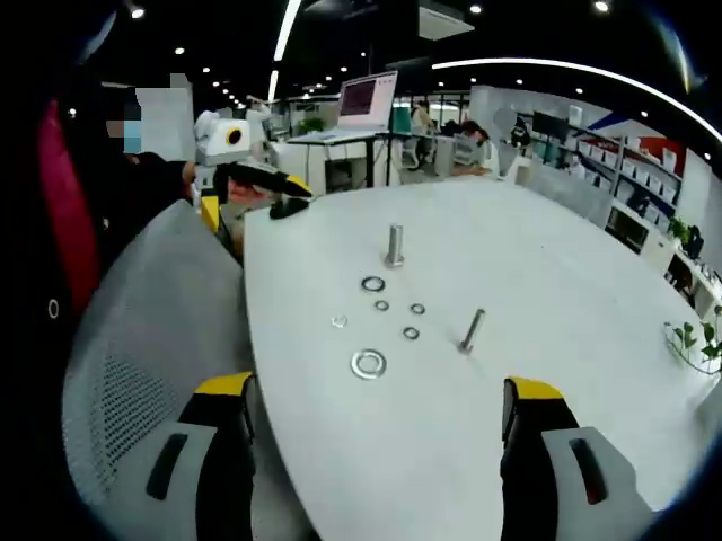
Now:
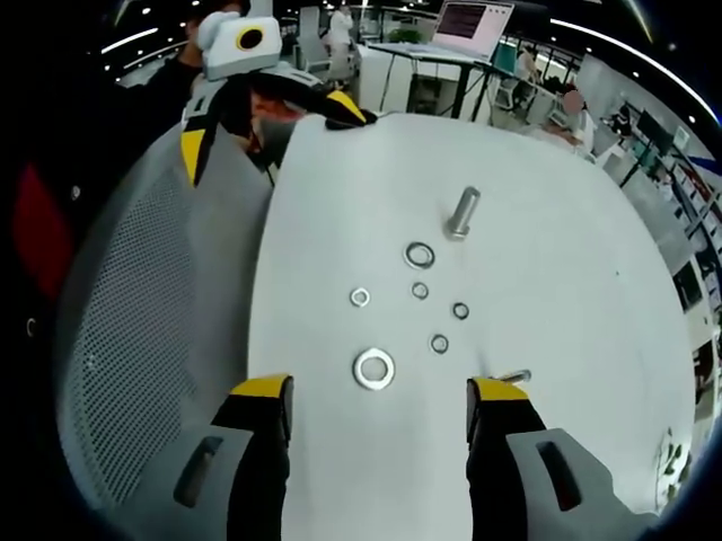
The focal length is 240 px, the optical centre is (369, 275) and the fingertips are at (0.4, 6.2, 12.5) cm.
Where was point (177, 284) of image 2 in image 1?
[180, 321]
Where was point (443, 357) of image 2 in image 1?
[418, 341]
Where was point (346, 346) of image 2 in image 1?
[341, 353]
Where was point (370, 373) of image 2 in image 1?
[367, 367]
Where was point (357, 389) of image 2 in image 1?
[360, 380]
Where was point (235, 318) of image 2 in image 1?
[237, 345]
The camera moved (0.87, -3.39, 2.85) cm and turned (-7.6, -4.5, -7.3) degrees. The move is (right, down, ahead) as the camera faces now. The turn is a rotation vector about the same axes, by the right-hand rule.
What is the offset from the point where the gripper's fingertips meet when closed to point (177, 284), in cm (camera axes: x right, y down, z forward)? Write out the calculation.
Match in image 1: (180, 321)
Lens distortion: too large to triangulate
Depth by eye ≈ 15.3 cm
Right of the camera ≈ -16.0 cm
Down from the camera ≈ 0.7 cm
Offset = (right, down, depth) - fingertips = (-16.0, 0.7, 15.3) - (0.4, 6.2, 12.5) = (-16.4, -5.5, 2.8) cm
Between the fingers? no
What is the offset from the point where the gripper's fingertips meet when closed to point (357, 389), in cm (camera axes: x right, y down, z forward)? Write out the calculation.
Match in image 1: (360, 380)
Lens distortion: too large to triangulate
Depth by eye ≈ 18.4 cm
Right of the camera ≈ -1.0 cm
Down from the camera ≈ 9.5 cm
Offset = (right, down, depth) - fingertips = (-1.0, 9.5, 18.4) - (0.4, 6.2, 12.5) = (-1.4, 3.3, 5.9) cm
Between the fingers? no
